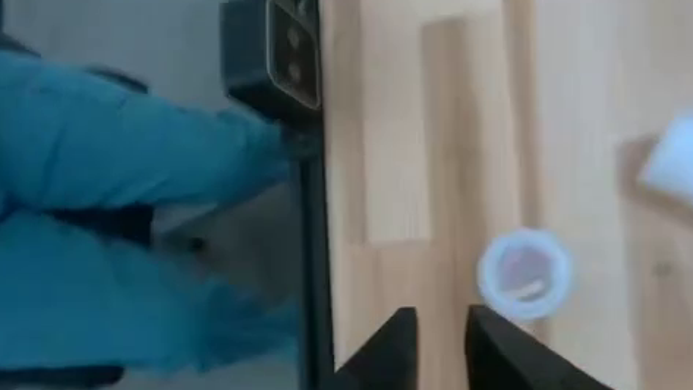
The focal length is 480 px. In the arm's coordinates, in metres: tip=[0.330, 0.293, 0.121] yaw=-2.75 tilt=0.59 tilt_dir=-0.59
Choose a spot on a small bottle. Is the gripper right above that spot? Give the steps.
Small bottle: pixel (523, 273)
Where the gripper would land: (510, 315)
Gap right in the image ≈ 0.012 m
Gap up in the image ≈ 0.016 m
Image right, in the arm's axes = (cos(yaw), sin(yaw)) = (cos(-2.75), sin(-2.75)) = (-0.924, -0.382)
Image up, in the arm's axes = (-sin(yaw), cos(yaw)) = (0.382, -0.924)
Move = gap right * image right + gap up * image up = 0.012 * (-0.924, -0.382) + 0.016 * (0.382, -0.924) = (-0.005, -0.019) m
New position = tip + move = (0.330, 0.293) + (-0.005, -0.019) = (0.325, 0.274) m
Length of the move = sqrt((-0.005)^2 + (-0.019)^2) = 0.01965 m
Lined up (within 0.02 m)? 0.01965 < 0.02, so yes
